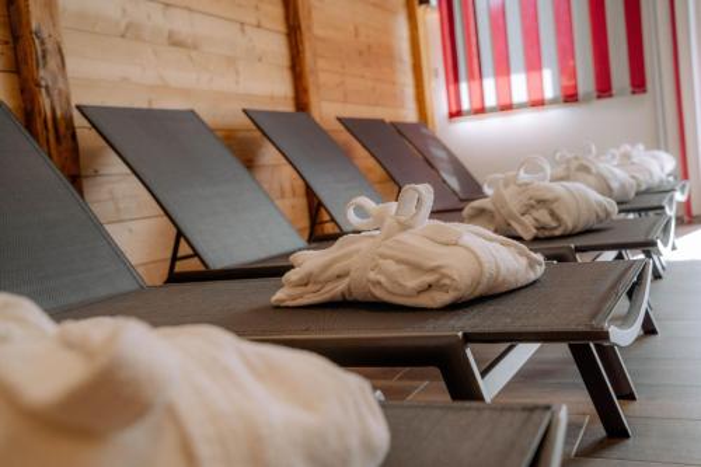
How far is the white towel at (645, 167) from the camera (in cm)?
379.5
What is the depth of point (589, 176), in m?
3.193
